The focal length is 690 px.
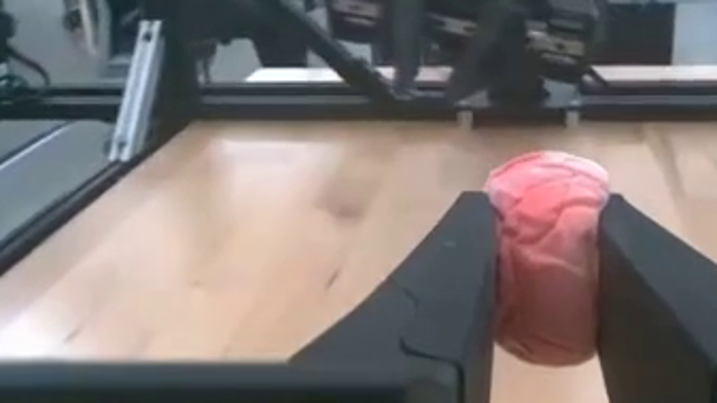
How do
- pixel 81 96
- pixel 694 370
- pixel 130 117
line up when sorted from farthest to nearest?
1. pixel 81 96
2. pixel 130 117
3. pixel 694 370

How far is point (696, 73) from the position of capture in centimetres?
73.1

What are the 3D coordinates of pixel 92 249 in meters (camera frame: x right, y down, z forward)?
(-0.189, 0.032, 0.539)

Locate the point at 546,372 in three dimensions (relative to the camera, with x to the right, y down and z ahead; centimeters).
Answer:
(10.0, 9.1, 36.3)

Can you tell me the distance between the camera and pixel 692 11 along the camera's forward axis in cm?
388.0

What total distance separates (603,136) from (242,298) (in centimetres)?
37.3

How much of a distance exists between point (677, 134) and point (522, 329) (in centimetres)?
60.2

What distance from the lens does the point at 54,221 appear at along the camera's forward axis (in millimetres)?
578

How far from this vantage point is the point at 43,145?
3.259 m

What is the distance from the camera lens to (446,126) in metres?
0.692

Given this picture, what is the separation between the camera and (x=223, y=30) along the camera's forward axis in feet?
2.416

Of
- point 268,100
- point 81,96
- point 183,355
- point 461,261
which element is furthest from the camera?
point 81,96

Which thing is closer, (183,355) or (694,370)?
(694,370)

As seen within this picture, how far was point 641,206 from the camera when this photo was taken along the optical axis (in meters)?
0.504

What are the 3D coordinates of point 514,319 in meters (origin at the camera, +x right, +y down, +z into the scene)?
(0.022, 0.017, 0.096)

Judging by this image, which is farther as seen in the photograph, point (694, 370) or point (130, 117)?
point (130, 117)

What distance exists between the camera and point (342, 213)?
21.49 inches

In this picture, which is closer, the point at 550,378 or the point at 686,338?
the point at 686,338

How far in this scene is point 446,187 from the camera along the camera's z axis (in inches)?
22.37

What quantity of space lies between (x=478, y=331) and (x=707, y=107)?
66.5cm

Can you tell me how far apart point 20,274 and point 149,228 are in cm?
8.8

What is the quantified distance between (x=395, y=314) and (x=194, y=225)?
502 millimetres

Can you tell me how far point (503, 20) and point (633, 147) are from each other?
0.845 feet
